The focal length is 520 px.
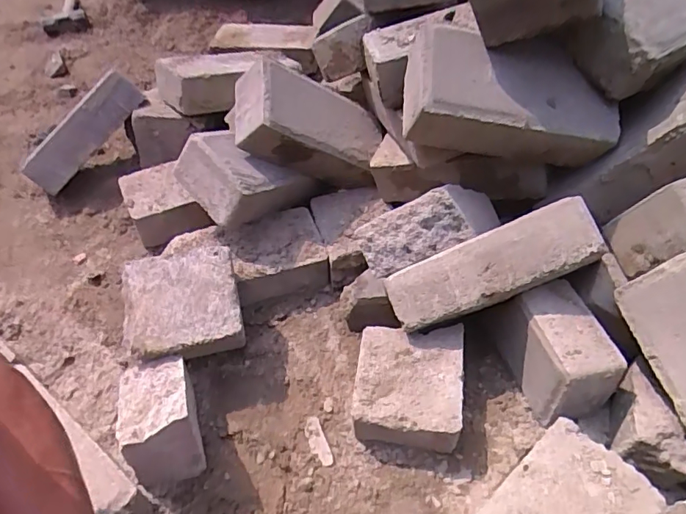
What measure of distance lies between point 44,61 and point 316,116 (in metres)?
0.831

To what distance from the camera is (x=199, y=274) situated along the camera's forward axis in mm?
561

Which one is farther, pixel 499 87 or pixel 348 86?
pixel 348 86

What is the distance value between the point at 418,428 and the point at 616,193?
307 millimetres

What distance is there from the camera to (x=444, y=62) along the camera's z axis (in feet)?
1.521

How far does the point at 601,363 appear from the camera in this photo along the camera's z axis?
46.6 centimetres

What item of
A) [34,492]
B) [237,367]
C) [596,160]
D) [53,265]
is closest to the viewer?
[34,492]

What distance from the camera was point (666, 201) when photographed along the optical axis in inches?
18.37

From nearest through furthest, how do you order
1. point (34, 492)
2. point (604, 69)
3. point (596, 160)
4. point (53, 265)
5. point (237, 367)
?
point (34, 492), point (604, 69), point (596, 160), point (237, 367), point (53, 265)

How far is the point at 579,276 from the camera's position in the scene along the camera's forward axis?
0.542m

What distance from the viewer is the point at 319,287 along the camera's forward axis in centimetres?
66.5

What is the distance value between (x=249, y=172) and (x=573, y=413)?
1.441 feet

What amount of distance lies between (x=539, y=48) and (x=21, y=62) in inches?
43.67

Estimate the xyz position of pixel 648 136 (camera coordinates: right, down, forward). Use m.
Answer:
(0.285, -0.112, 0.483)

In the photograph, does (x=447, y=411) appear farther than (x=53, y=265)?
No

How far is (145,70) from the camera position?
3.594ft

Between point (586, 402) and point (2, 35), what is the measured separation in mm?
1408

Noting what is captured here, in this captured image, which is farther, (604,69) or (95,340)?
(95,340)

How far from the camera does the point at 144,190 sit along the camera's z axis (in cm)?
73.8

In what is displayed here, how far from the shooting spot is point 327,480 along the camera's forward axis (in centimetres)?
51.3

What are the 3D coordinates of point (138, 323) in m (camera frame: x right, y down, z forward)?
(-0.211, 0.068, 0.532)

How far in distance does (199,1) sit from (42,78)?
49.0cm

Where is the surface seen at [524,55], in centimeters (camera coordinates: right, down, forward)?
(17.5, -19.4, 49.8)
